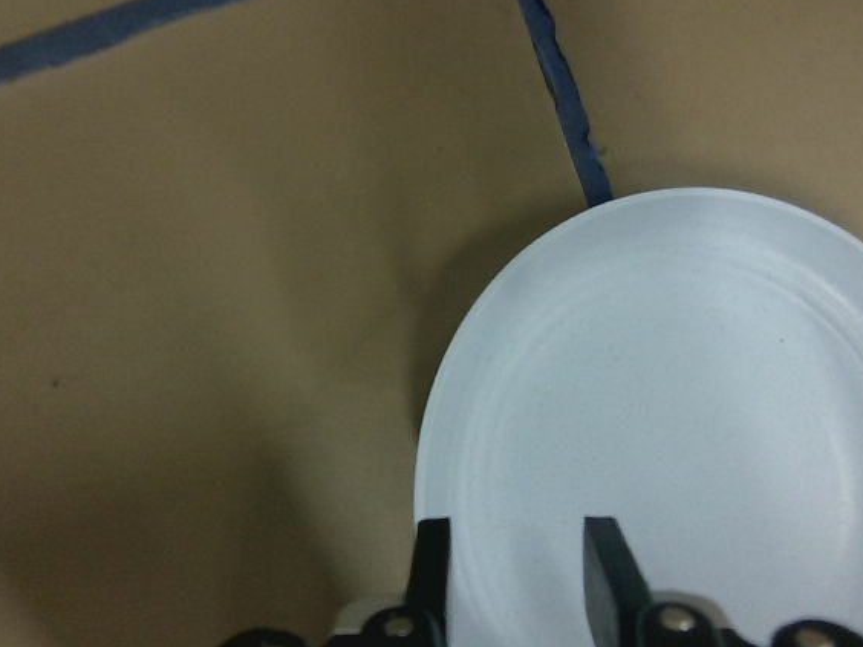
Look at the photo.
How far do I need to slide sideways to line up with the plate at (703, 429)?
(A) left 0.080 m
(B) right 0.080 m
(B)
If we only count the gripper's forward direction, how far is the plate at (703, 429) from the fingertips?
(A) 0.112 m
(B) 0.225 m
(A)
